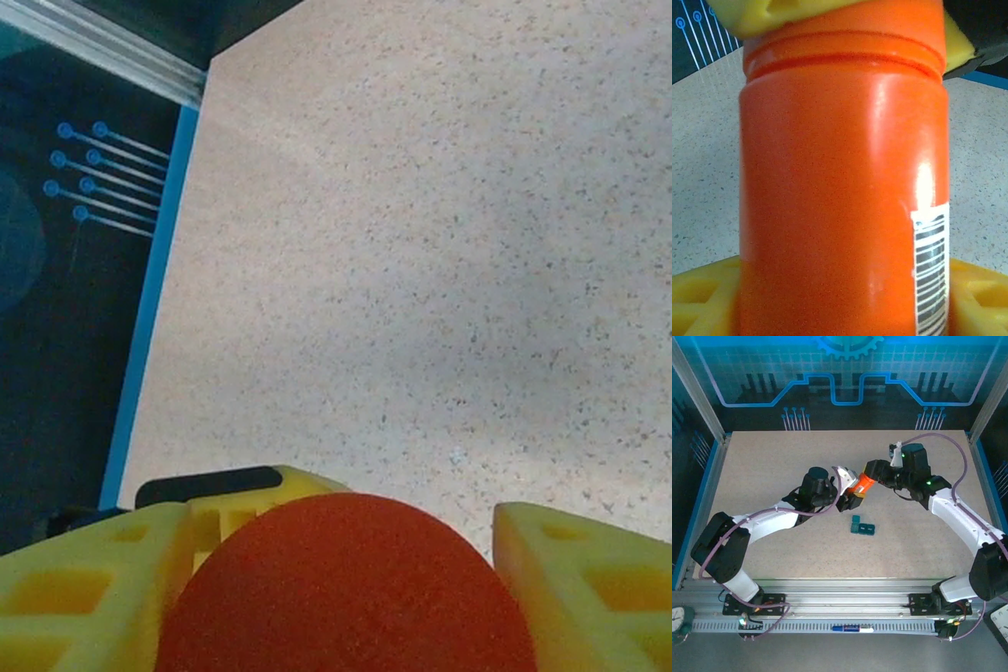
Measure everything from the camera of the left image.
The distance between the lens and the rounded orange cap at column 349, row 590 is 2.9 in.
